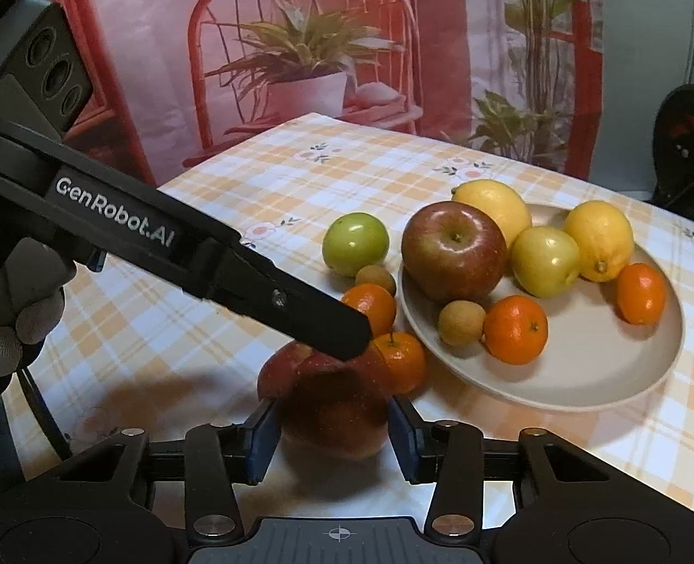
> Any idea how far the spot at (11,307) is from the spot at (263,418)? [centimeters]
10.3 centimeters
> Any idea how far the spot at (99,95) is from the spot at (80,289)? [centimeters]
41.7 centimeters
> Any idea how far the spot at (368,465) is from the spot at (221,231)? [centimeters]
14.5 centimeters
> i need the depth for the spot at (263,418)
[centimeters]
11.3 centimeters
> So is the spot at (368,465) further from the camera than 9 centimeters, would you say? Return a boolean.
True
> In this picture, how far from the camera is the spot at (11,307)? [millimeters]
110 millimeters
